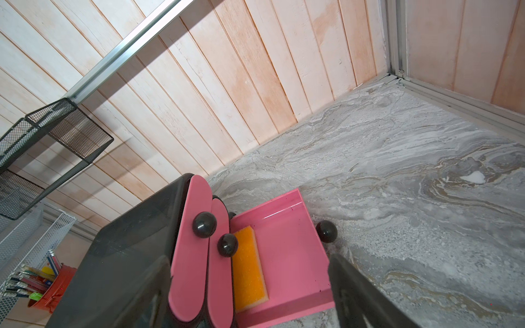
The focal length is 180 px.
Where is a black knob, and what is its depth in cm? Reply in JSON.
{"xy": [205, 221], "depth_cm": 23.7}
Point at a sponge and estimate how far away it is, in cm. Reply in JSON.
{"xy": [250, 293], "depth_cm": 27.7}
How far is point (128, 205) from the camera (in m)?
0.721
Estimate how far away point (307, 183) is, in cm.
39.5
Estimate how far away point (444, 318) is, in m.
0.190
